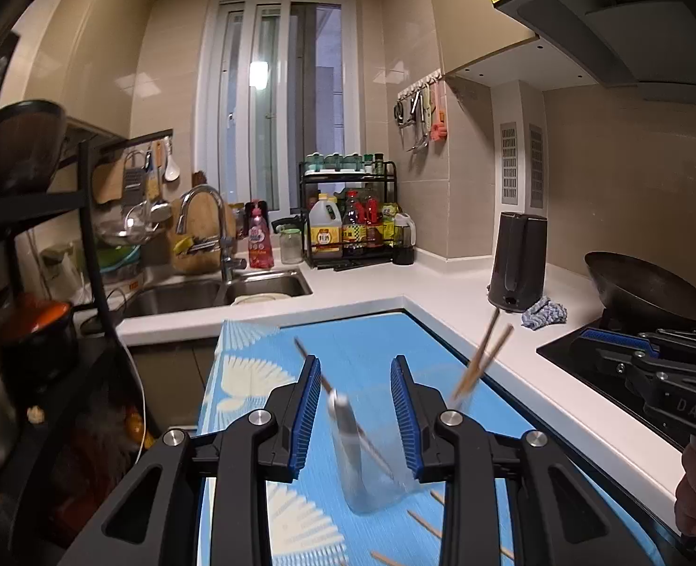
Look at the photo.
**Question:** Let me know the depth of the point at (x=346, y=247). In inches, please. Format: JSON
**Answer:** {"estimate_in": 44.9}

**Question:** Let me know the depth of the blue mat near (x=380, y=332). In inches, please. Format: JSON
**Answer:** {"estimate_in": 26.9}

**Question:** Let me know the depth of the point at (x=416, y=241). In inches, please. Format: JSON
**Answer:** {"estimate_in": 44.2}

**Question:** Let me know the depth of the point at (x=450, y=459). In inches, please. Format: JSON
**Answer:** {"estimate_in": 2.5}

